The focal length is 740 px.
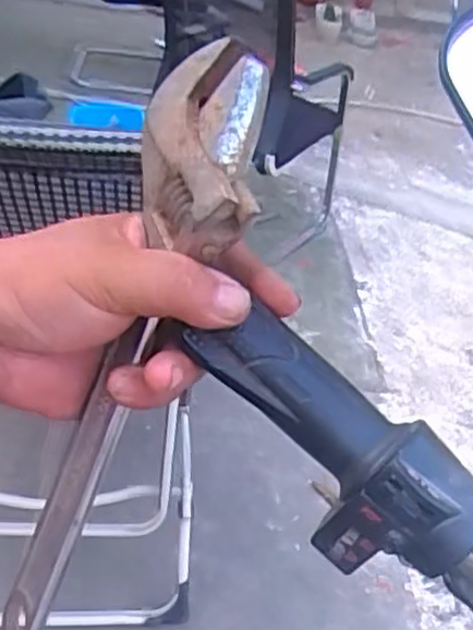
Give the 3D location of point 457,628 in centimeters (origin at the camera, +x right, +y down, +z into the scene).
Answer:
(45.6, 64.1, 142.9)

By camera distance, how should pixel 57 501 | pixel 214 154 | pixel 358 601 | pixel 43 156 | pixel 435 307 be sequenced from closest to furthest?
pixel 214 154 → pixel 57 501 → pixel 43 156 → pixel 358 601 → pixel 435 307

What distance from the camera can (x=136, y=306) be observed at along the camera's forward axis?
0.965 ft

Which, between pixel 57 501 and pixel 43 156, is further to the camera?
pixel 43 156

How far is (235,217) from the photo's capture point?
29.1 centimetres

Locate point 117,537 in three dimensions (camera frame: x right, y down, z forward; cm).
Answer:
(-22.4, 41.5, 134.4)

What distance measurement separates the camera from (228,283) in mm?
299

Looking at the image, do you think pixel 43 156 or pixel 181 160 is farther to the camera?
pixel 43 156

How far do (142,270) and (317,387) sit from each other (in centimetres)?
8.4

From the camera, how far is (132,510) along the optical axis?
1.345 metres

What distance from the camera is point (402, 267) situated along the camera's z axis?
2.555 m

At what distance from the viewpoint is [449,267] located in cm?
254.3

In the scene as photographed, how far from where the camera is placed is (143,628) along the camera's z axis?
4.423 ft

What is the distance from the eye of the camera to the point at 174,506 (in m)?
1.349

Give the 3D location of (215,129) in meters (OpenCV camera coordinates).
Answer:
(-0.008, -0.071, 0.303)

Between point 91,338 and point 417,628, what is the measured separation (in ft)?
4.399

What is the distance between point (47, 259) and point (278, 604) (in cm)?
131.4

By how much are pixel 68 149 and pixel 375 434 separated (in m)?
0.543

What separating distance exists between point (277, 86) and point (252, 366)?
77.83 inches

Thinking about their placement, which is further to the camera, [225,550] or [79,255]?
[225,550]

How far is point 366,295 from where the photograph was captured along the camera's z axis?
7.907 feet

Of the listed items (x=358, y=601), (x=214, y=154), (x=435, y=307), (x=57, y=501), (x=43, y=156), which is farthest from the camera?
(x=435, y=307)

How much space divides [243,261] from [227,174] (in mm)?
37
